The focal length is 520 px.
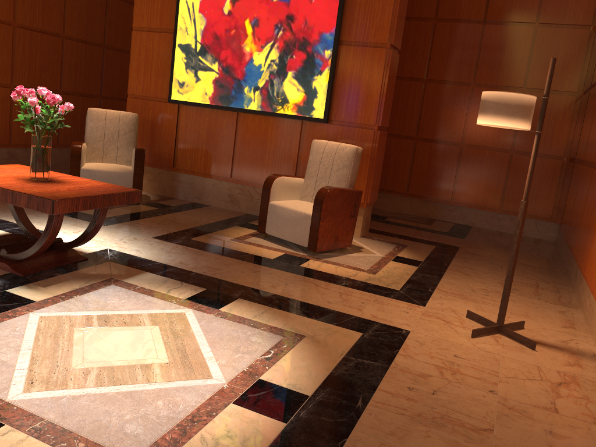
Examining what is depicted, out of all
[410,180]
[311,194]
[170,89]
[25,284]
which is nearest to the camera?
[25,284]

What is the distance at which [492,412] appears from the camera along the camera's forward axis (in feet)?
7.32

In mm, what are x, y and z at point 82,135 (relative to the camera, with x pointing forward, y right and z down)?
(8145, -3405, -1058)

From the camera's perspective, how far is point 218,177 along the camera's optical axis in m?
5.98

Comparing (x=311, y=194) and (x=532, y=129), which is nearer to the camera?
(x=311, y=194)

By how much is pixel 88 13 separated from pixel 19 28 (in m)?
1.26

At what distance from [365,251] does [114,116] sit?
125 inches

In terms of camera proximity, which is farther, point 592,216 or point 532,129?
point 532,129

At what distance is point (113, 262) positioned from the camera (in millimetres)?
3567

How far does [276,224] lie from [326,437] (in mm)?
2872

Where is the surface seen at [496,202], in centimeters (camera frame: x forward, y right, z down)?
(686, 264, -1)

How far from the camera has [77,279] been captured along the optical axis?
3.16 meters

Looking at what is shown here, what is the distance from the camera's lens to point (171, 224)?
4.91 meters

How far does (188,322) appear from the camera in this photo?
276 cm

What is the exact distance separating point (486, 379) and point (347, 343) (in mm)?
709

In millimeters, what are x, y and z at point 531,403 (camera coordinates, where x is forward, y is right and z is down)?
(2362, 1070, 917)

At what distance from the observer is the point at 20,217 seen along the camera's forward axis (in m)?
3.66

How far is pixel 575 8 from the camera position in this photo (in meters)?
6.29

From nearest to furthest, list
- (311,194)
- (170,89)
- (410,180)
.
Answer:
1. (311,194)
2. (170,89)
3. (410,180)

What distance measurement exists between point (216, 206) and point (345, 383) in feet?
13.1

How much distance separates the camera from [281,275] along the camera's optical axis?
12.4 ft

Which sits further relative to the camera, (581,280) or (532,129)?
(532,129)

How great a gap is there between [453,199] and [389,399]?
525 centimetres
